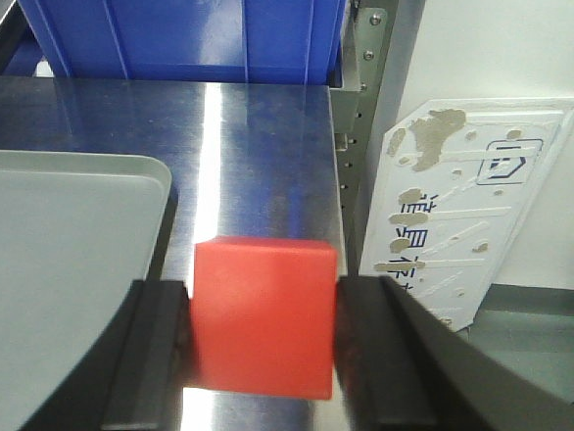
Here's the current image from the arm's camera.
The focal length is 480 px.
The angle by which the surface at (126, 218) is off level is 1°.
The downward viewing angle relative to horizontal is 47°.
